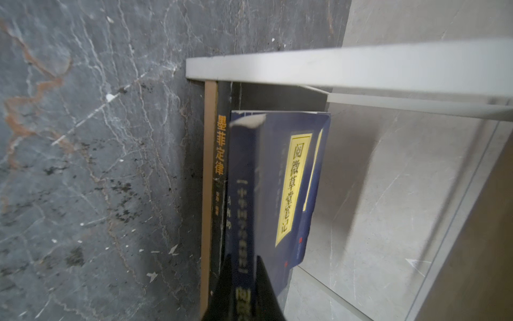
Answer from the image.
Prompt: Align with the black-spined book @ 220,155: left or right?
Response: I'm going with left.

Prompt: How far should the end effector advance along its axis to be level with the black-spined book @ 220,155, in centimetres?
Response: Approx. 4.7 cm.

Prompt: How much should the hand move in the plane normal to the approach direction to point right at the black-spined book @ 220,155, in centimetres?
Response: You'd move 1.5 cm to the left and 3.7 cm up.

